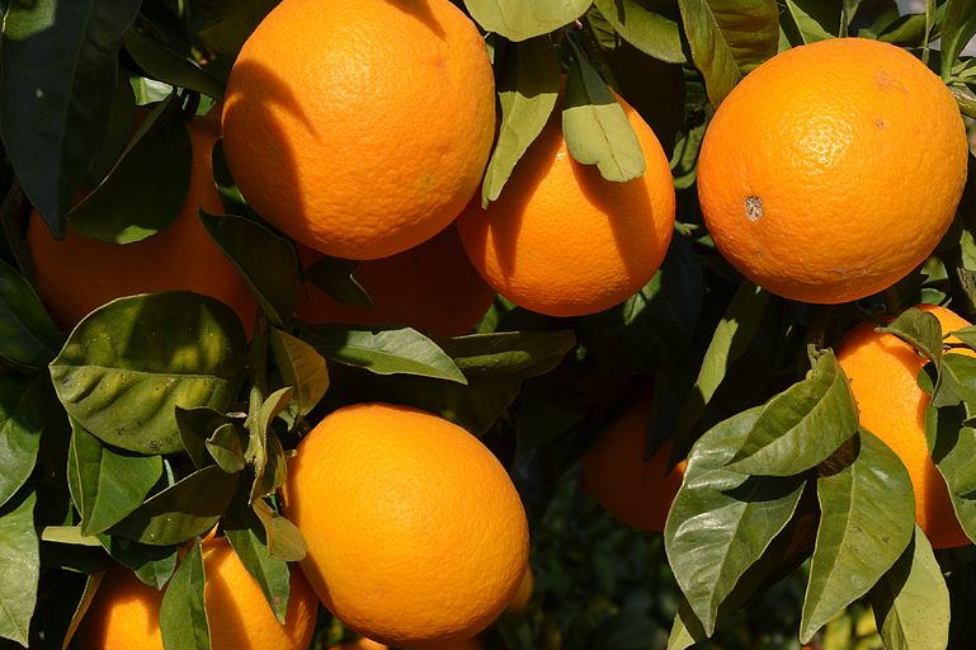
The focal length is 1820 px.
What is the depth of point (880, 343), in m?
0.59
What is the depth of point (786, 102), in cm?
53.8
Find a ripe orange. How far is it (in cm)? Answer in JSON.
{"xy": [361, 114], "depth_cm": 51.1}
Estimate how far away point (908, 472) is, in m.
0.57
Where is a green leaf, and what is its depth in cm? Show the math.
Position in the image: (722, 518)
Endpoints: (697, 617), (753, 409)
Span in pixels = sqrt((753 - 697)^2 + (617 - 409)^2) = 215 px
Real span: about 6.6 cm
Depth = focal length * real span / span in pixels = 1820 * 6.6 / 215 = 55.9 cm
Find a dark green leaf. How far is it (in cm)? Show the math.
Position in the image: (858, 531)
Endpoints: (807, 640), (889, 450)
Span in pixels = sqrt((889 - 807)^2 + (640 - 450)^2) = 207 px
Real span: about 6.3 cm
Depth = focal length * real span / span in pixels = 1820 * 6.3 / 207 = 55.4 cm
